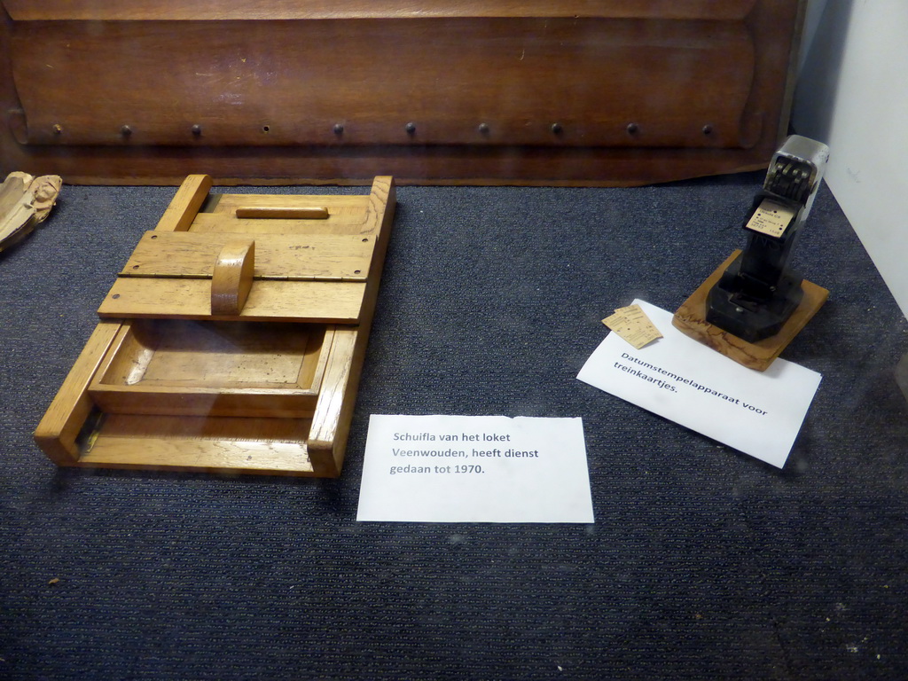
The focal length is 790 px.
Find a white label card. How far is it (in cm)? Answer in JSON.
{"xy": [707, 389], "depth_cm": 74.4}
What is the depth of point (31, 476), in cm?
72.2
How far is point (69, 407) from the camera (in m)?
0.696
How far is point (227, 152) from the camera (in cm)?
100.2
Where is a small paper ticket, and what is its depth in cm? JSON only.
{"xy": [633, 326], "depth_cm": 80.7}
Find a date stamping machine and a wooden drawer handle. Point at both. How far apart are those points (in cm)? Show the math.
Date stamping machine: at (763, 270), depth ≈ 73.9 cm
Wooden drawer handle: at (282, 213), depth ≈ 90.5 cm
Gap across the image ≈ 49.3 cm
Depth gap = 90.5 − 73.9 = 16.6 cm
Straight-line distance = √(gap across the image² + depth gap²) = √(49.3² + 16.6²) = 52.0 cm
